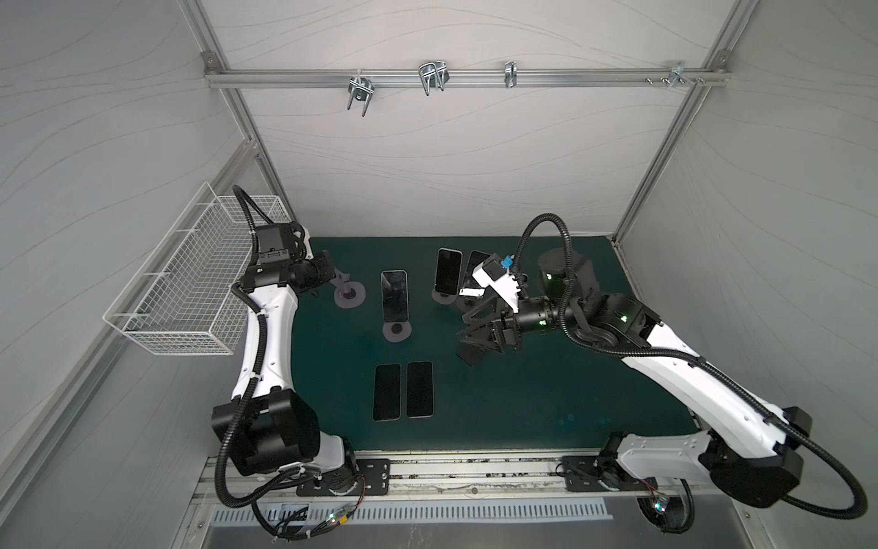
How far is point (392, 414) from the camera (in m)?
0.830
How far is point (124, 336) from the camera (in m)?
0.548
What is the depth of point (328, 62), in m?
0.815
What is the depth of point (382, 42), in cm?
78.7
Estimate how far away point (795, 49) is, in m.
0.669
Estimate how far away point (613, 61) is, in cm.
81.8
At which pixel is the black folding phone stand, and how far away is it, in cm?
(473, 354), 93.4 cm
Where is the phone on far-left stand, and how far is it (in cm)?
(394, 289), 93.5 cm
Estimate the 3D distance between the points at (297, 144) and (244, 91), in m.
0.170
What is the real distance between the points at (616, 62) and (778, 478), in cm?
86.5
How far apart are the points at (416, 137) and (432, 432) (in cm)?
79.9
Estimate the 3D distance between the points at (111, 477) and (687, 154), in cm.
145.4
